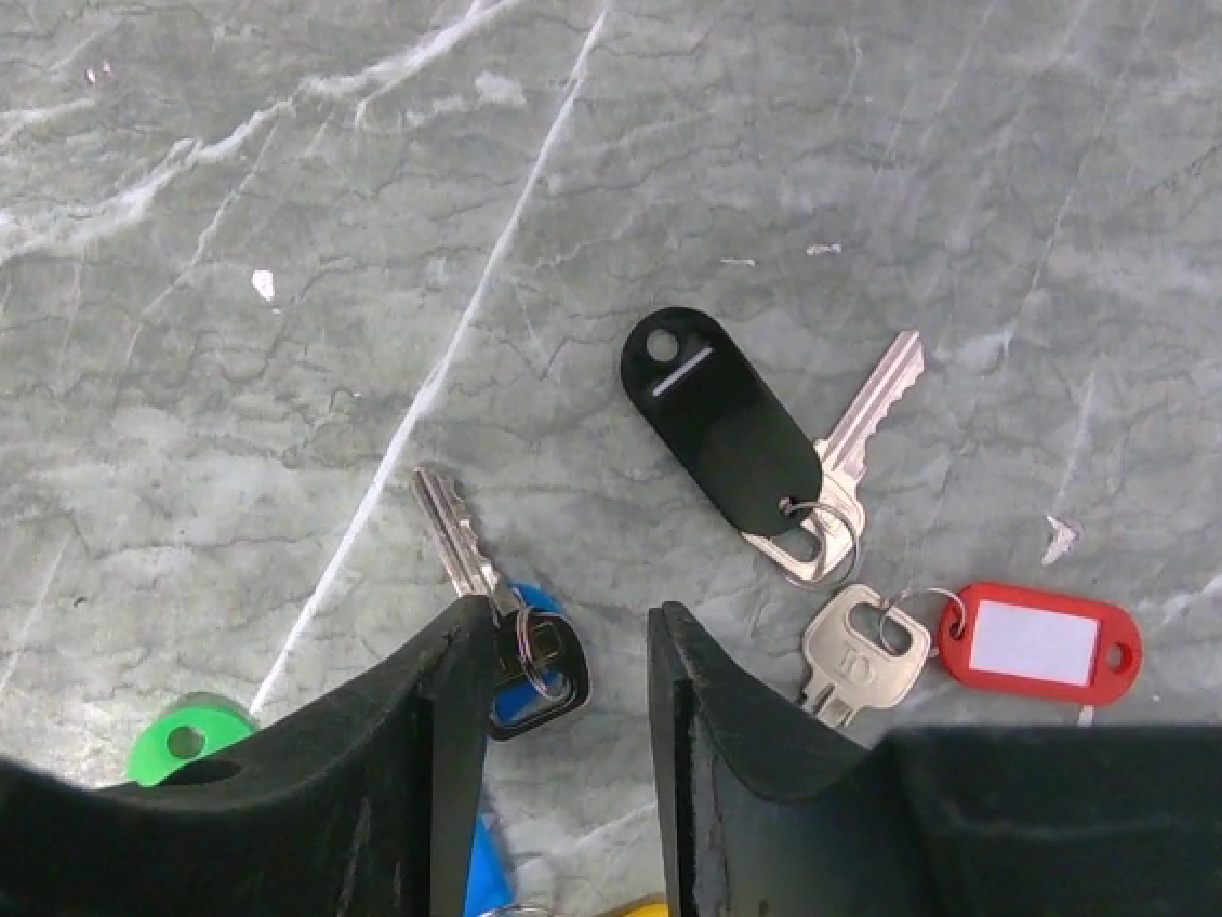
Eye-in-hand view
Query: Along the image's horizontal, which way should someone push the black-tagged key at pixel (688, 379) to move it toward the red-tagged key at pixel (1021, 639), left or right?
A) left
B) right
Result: B
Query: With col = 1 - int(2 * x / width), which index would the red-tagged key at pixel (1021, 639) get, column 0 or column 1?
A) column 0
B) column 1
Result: A
